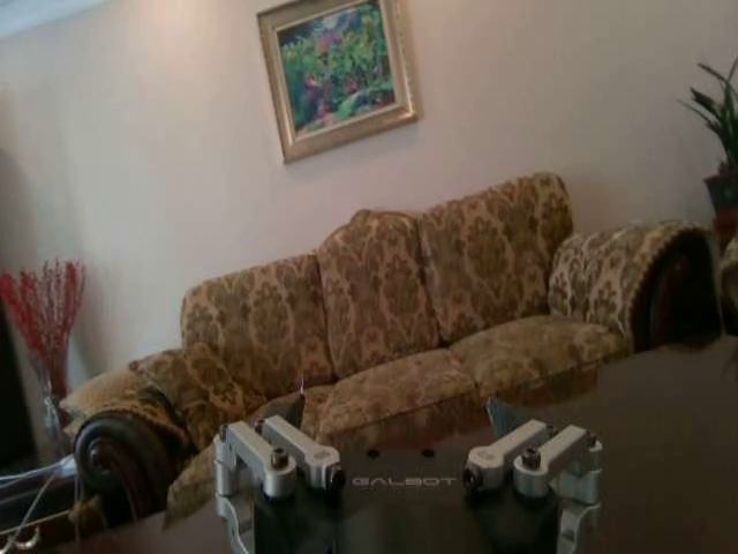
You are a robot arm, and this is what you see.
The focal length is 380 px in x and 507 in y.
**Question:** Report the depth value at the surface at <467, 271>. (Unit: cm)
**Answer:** 179.4

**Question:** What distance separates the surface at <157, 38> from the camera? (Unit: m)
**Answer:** 2.141

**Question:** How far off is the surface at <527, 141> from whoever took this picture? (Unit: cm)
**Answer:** 212.9

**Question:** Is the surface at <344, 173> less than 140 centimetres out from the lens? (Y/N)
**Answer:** N

